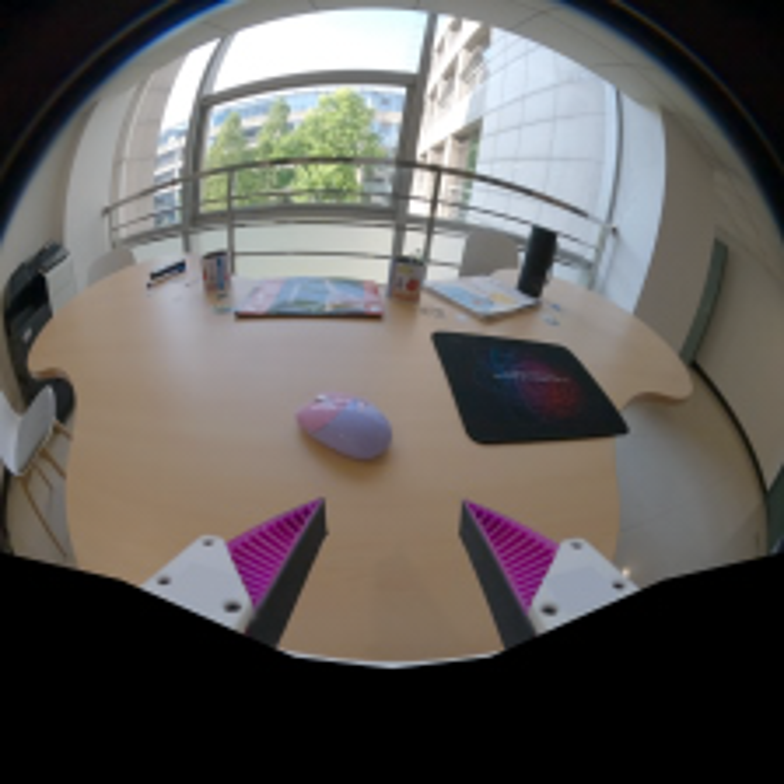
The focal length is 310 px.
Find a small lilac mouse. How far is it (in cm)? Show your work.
Pixel: (348, 425)
Endpoints: (309, 405), (387, 445)
Apparent span = √((387 - 309)² + (445 - 405)²) = 88 px
Real span ≈ 8.7 cm
Distance = focal length × real span / apparent span = 310 × 8.7 / 88 = 30.6 cm
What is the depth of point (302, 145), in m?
1.369
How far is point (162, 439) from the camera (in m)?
0.269
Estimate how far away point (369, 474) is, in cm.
28.3
